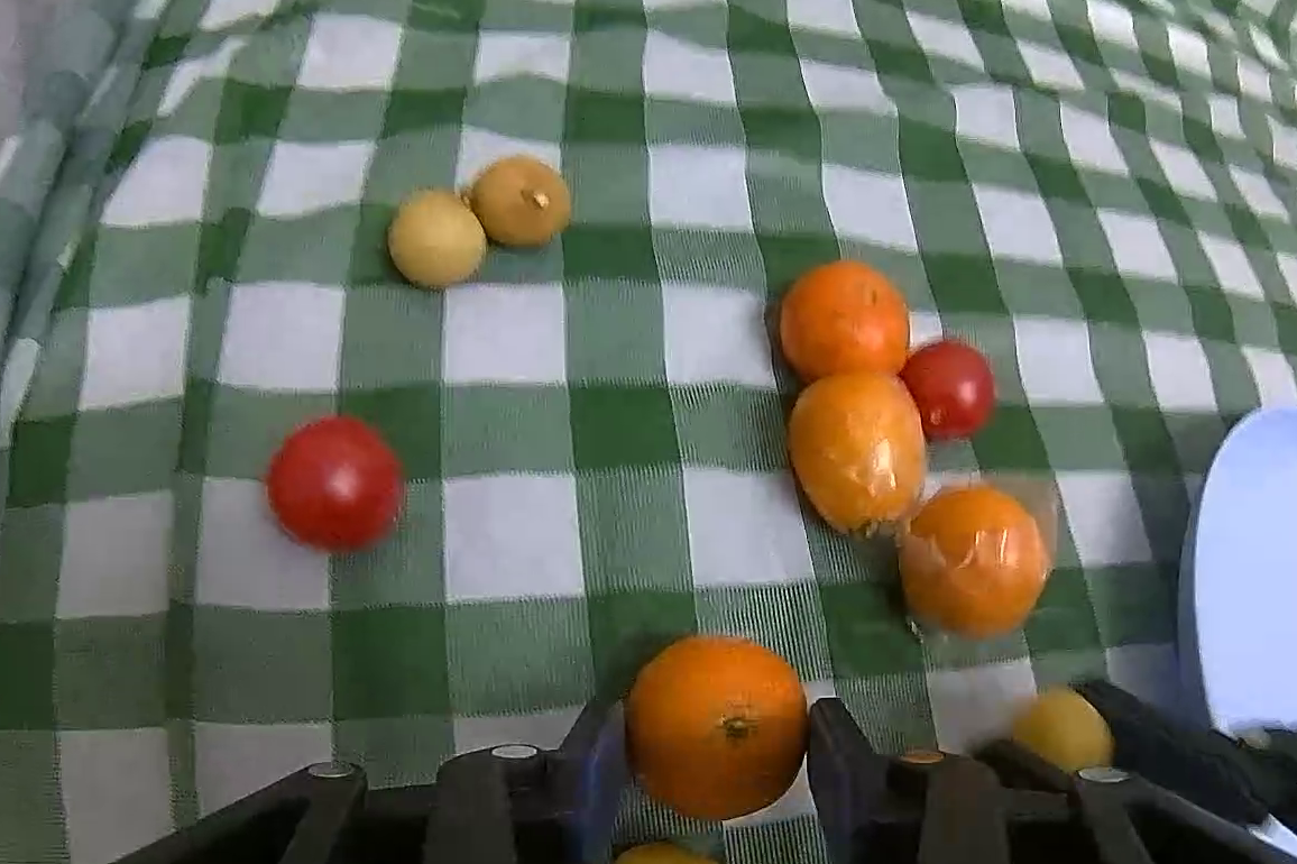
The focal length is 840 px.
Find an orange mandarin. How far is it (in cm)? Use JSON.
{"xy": [717, 727], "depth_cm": 13.9}
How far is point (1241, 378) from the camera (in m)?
0.288
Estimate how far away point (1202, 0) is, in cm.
42.1
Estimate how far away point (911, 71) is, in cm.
30.2
